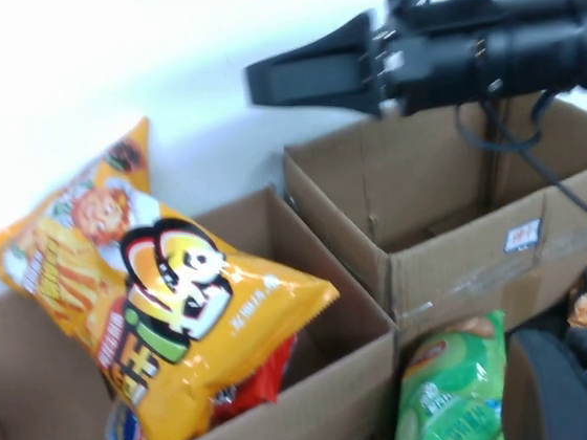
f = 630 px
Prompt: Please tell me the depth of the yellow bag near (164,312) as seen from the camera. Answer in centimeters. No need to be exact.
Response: 42 cm

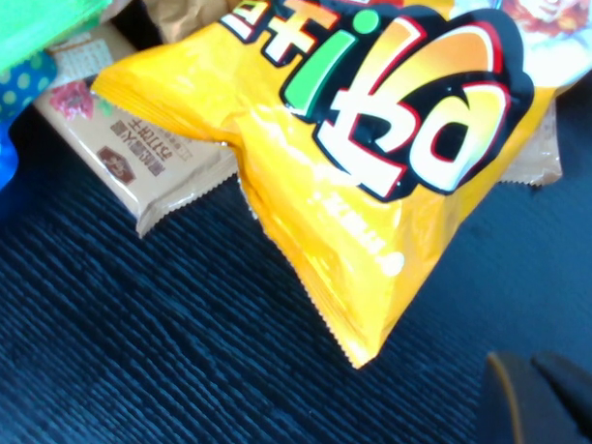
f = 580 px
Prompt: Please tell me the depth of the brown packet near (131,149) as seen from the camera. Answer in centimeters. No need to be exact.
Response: 27 cm

